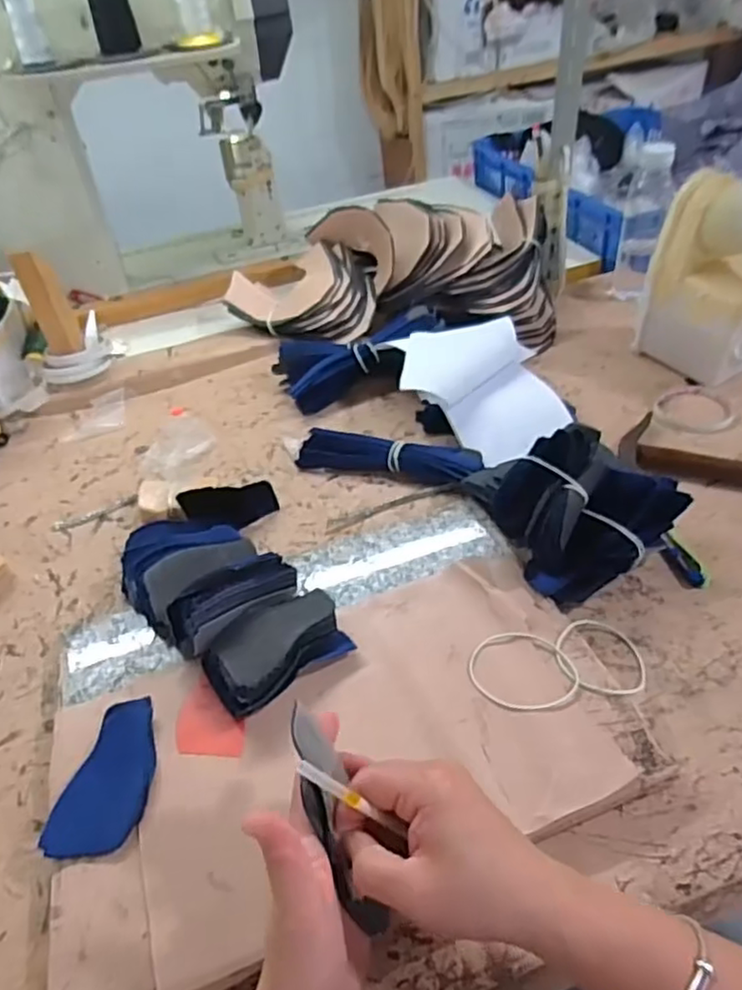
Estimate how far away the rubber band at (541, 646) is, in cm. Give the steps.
Endpoints: (467, 673), (579, 674)
Real size ≈ 8.4 cm
Apparent size = sqrt((579 - 467)^2 + (674 - 673)^2) = 112 px
Focal length ≈ 660 px
Distance = focal length * real size / apparent size = 660 * 8.4 / 112 = 49.5 cm
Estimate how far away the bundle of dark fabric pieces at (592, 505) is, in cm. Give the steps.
Endpoints: (528, 583), (674, 480)
Real size ≈ 15.8 cm
Apparent size = sqrt((674 - 528)^2 + (583 - 480)^2) = 179 px
Distance = focal length * real size / apparent size = 660 * 15.8 / 179 = 58.3 cm
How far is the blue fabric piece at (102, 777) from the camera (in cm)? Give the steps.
Endpoints: (149, 697), (59, 860)
Real size ≈ 13.0 cm
Apparent size = sqrt((149 - 59)^2 + (860 - 697)^2) = 186 px
Distance = focal length * real size / apparent size = 660 * 13.0 / 186 = 46.1 cm
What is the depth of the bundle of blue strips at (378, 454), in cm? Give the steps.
Endpoints: (299, 448), (482, 469)
Real size ≈ 20.0 cm
Apparent size = sqrt((482 - 299)^2 + (469 - 448)^2) = 184 px
Distance = focal length * real size / apparent size = 660 * 20.0 / 184 = 71.7 cm
